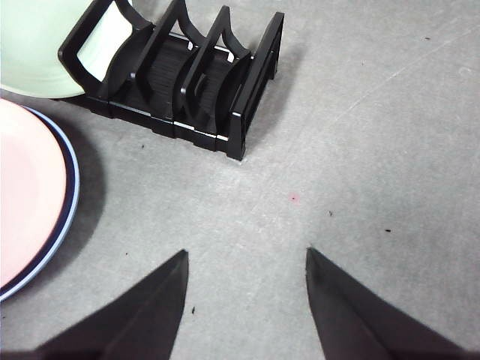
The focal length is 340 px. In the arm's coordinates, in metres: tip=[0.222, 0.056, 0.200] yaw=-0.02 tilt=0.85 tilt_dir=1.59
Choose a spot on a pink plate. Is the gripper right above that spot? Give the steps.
Pink plate: at (26, 195)
Where the gripper would land: (253, 313)
Gap right in the image ≈ -0.212 m
Gap up in the image ≈ 0.099 m
Image right, in the arm's axes = (cos(yaw), sin(yaw)) = (cos(-0.02), sin(-0.02)) = (1.000, -0.020)
Image up, in the arm's axes = (-sin(yaw), cos(yaw)) = (0.020, 1.000)
Move = gap right × image right + gap up × image up = -0.212 × (1.000, -0.020) + 0.099 × (0.020, 1.000) = (-0.210, 0.103) m
Goal = tip + move = (0.222, 0.056) + (-0.210, 0.103) = (0.012, 0.159) m
Length of the move = √((-0.210)² + 0.103²) = 0.234 m
Lined up (within 0.02 m)? 0.234 ≥ 0.02, so no
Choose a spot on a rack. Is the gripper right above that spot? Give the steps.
Rack: at (188, 83)
Where the gripper would land: (253, 313)
Gap right in the image ≈ -0.052 m
Gap up in the image ≈ 0.163 m
Image right, in the arm's axes = (cos(yaw), sin(yaw)) = (cos(-0.02), sin(-0.02)) = (1.000, -0.020)
Image up, in the arm's axes = (-sin(yaw), cos(yaw)) = (0.020, 1.000)
Move = gap right × image right + gap up × image up = -0.052 × (1.000, -0.020) + 0.163 × (0.020, 1.000) = (-0.049, 0.164) m
Goal = tip + move = (0.222, 0.056) + (-0.049, 0.164) = (0.173, 0.220) m
Length of the move = √((-0.049)² + 0.164²) = 0.171 m
Lined up (within 0.02 m)? 0.171 ≥ 0.02, so no
